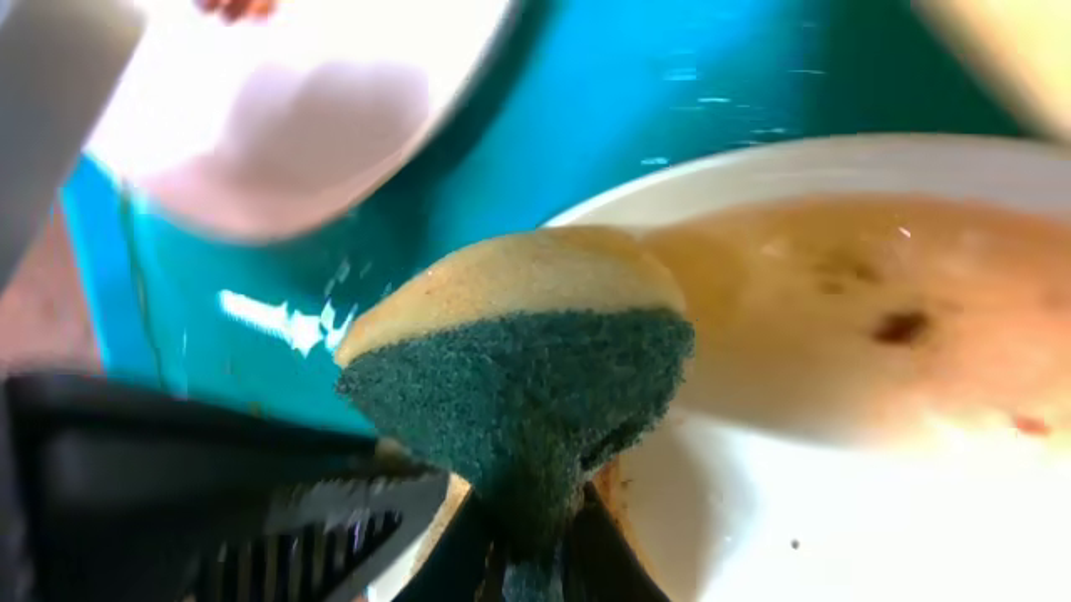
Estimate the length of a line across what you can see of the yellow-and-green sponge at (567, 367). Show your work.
True span ≈ 4.1 cm
Opposite edges: (442, 469), (673, 281)
Span in the image = √((673 − 442)² + (469 − 281)²) = 298 px
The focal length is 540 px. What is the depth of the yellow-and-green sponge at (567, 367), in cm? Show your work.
Distance = focal length × true span ÷ span in the image = 540 × 4.1 ÷ 298 = 7.4 cm
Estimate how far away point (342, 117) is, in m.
0.132
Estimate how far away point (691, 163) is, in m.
0.097
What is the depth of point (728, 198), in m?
0.090
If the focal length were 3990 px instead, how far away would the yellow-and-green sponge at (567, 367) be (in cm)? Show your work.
Distance = focal length × true span ÷ span in the image = 3990 × 4.1 ÷ 298 = 54.9 cm
